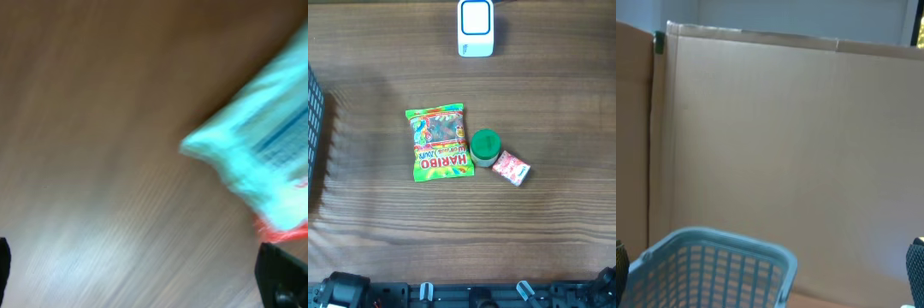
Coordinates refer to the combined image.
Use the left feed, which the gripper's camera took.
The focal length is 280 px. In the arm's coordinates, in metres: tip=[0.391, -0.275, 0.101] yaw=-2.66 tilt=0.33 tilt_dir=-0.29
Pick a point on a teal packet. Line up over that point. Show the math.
Teal packet: at (306, 120)
Where the gripper would land: (169, 172)
Error right in the picture ≈ 0.079 m
Error up in the picture ≈ 0.040 m
Picture right, in the arm's axes = (cos(yaw), sin(yaw)) = (cos(-2.66), sin(-2.66)) = (-0.886, -0.463)
Picture up, in the arm's axes = (-sin(yaw), cos(yaw)) = (0.463, -0.886)
Move = error right · picture right + error up · picture up = 0.079 · (-0.886, -0.463) + 0.040 · (0.463, -0.886) = (-0.051, -0.072) m
New position = tip + move = (0.391, -0.275) + (-0.051, -0.072) = (0.340, -0.347) m
Distance to move = √((-0.051)² + (-0.072)²) = 0.088 m
Already lined up (within 0.02 m)? 0.088 ≥ 0.02, so no
